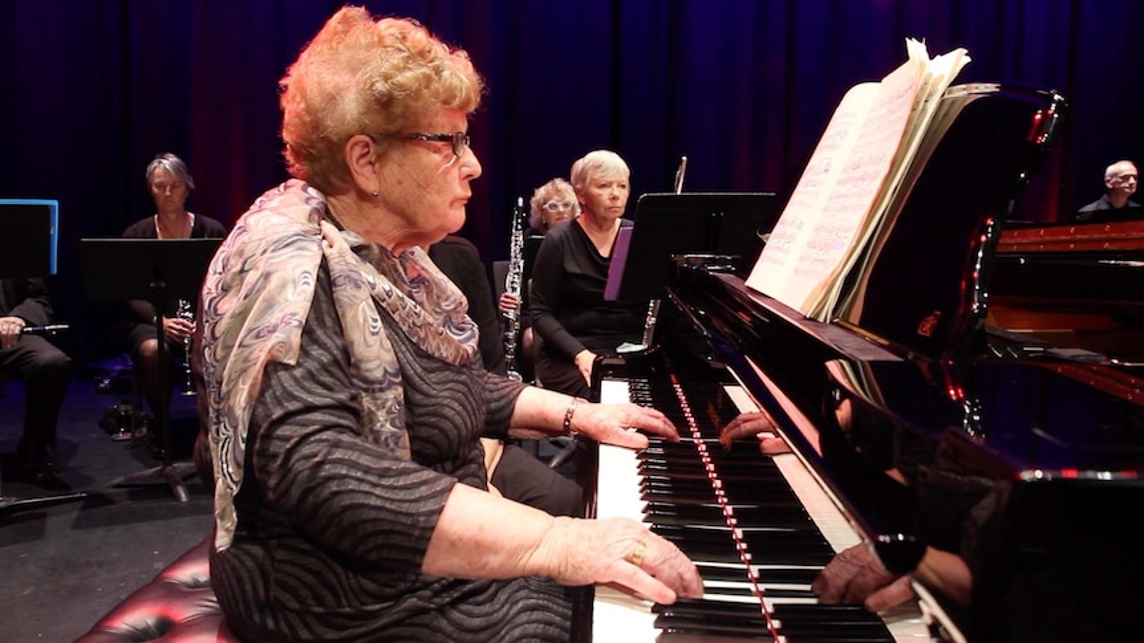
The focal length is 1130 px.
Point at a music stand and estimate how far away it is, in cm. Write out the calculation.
Position in the image: (162, 289)
Edges: (143, 239), (181, 501)
Size in pixels = √((181 − 143)² + (501 − 239)²) = 265 px
Real size ≈ 100.2 cm
Distance = focal length × real size ÷ size in pixels = 1130 × 100.2 ÷ 265 = 427.3 cm
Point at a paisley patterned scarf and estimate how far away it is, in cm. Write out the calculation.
Position in the image: (279, 313)
Edges: (210, 406), (414, 247)
Size in pixels = √((414 − 210)² + (406 − 247)²) = 259 px
Real size ≈ 40.2 cm
Distance = focal length × real size ÷ size in pixels = 1130 × 40.2 ÷ 259 = 175.4 cm
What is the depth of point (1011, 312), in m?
2.747
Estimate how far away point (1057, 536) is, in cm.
120.0
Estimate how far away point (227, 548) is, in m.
1.793
